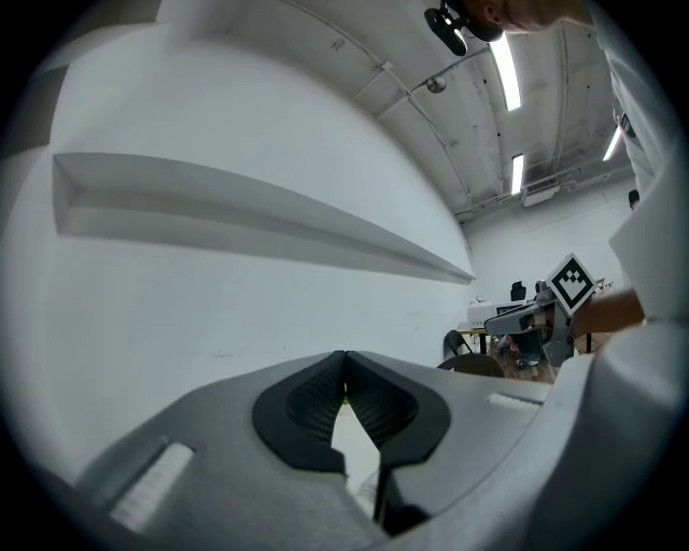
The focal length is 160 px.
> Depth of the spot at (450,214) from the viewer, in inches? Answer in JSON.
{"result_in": 113.8}
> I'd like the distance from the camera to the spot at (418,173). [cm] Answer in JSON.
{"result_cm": 179.7}
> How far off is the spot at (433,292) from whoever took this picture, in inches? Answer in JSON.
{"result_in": 56.1}
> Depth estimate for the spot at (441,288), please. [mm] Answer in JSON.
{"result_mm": 1646}
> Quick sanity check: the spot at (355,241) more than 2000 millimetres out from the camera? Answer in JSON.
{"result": false}
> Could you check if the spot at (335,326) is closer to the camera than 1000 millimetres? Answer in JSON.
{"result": true}
